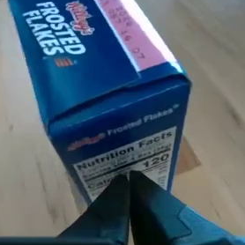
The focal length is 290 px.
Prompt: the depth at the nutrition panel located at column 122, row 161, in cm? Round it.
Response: 10 centimeters.

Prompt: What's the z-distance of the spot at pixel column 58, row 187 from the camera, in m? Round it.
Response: 0.19 meters.

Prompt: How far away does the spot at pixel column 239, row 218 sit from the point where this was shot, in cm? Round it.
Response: 17 centimeters.

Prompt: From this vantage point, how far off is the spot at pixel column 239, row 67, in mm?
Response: 236 millimeters.

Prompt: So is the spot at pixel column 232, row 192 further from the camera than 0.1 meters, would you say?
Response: Yep.

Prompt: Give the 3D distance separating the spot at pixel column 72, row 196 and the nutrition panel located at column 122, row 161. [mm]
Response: 101 millimeters.

